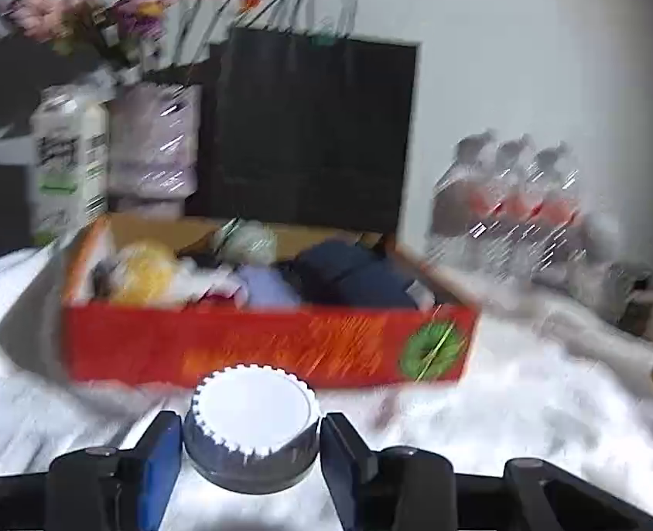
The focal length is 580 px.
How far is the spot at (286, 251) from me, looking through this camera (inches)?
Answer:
About 25.0 inches.
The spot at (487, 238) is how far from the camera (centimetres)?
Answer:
About 86.4 centimetres.
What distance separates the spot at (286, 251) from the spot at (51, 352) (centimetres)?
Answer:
About 28.6 centimetres.
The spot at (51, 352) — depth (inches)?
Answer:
About 16.9 inches.
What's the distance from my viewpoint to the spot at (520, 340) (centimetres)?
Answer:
About 56.3 centimetres.
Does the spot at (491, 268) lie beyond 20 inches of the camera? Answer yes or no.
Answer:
Yes.
